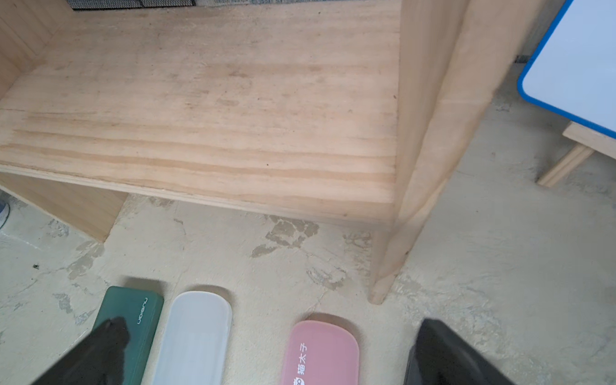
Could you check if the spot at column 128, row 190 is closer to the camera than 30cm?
yes
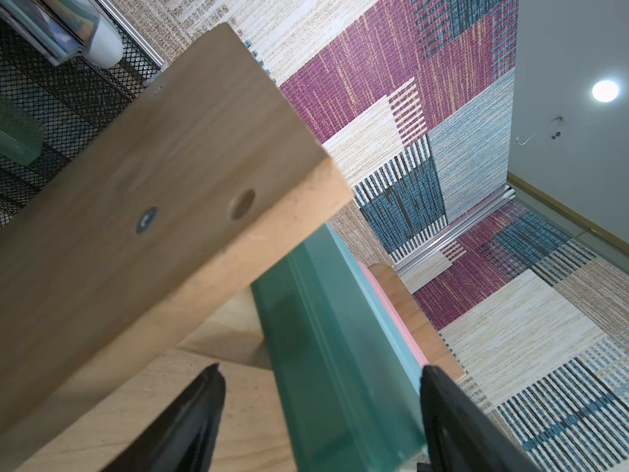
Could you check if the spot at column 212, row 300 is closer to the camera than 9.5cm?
yes
